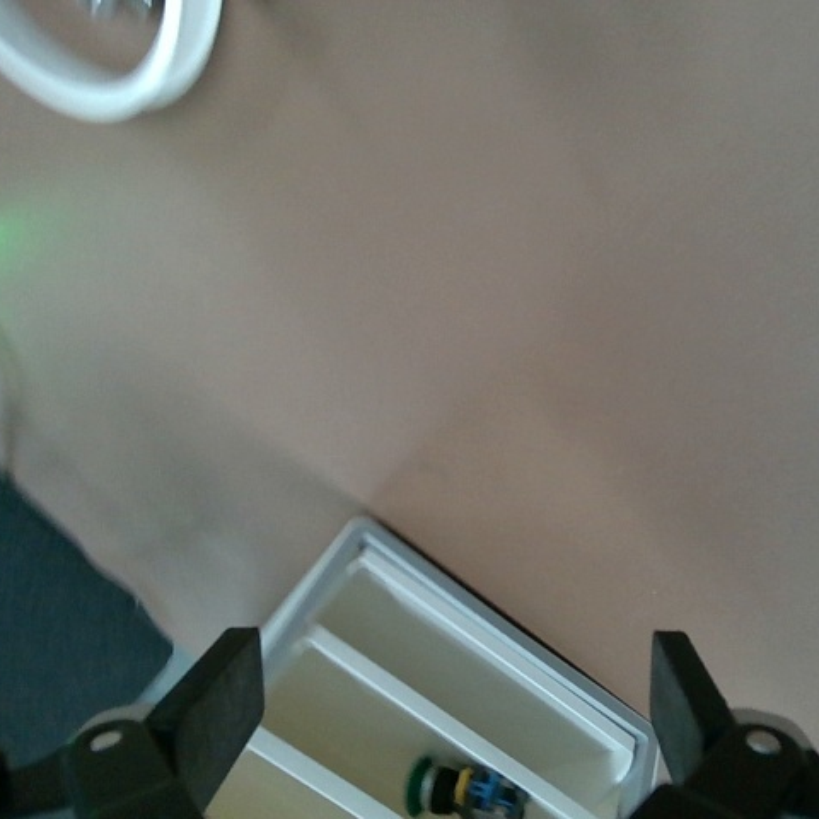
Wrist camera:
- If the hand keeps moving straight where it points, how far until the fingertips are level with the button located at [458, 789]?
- About 0.26 meters along the axis.
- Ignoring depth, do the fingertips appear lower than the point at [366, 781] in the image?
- No.
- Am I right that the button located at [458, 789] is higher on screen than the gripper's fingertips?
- No.
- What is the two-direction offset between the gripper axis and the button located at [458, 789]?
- It's 0.02 meters to the left and 0.21 meters down.
